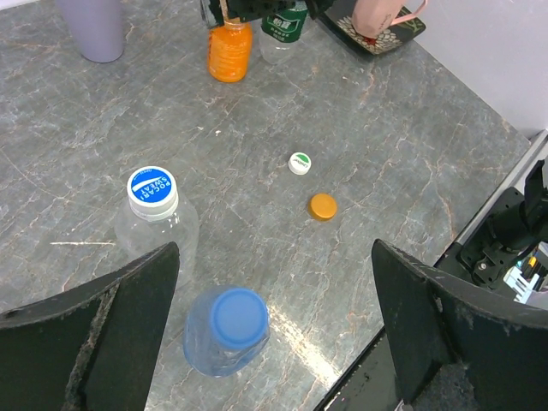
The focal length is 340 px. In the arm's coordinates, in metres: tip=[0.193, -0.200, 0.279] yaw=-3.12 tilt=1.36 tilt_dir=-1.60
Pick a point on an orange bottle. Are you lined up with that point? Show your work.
Orange bottle: pixel (229, 38)
Where the gripper would land if lowered vertically: (227, 328)
Gap right in the image ≈ -0.030 m
Gap up in the image ≈ 0.372 m
Image right, in the arm's axes = (cos(yaw), sin(yaw)) = (cos(-3.12), sin(-3.12)) = (-1.000, -0.022)
Image up, in the arm's axes = (-sin(yaw), cos(yaw)) = (0.022, -1.000)
Move = gap right × image right + gap up × image up = -0.030 × (-1.000, -0.022) + 0.372 × (0.022, -1.000) = (0.038, -0.371) m
Goal = tip + move = (0.193, -0.200) + (0.038, -0.371) = (0.231, -0.571) m
Length of the move = √(0.038² + (-0.371)²) = 0.373 m
Lined up (within 0.02 m)? 0.373 ≥ 0.02, so no
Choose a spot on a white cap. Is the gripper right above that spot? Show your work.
White cap: pixel (152, 196)
Where the gripper would land if lowered vertically: (227, 328)
Gap right in the image ≈ -0.066 m
Gap up in the image ≈ 0.048 m
Image right, in the arm's axes = (cos(yaw), sin(yaw)) = (cos(-3.12), sin(-3.12)) = (-1.000, -0.022)
Image up, in the arm's axes = (-sin(yaw), cos(yaw)) = (0.022, -1.000)
Move = gap right × image right + gap up × image up = -0.066 × (-1.000, -0.022) + 0.048 × (0.022, -1.000) = (0.067, -0.047) m
Goal = tip + move = (0.193, -0.200) + (0.067, -0.047) = (0.260, -0.247) m
Length of the move = √(0.067² + (-0.047)²) = 0.082 m
Lined up (within 0.02 m)? 0.082 ≥ 0.02, so no
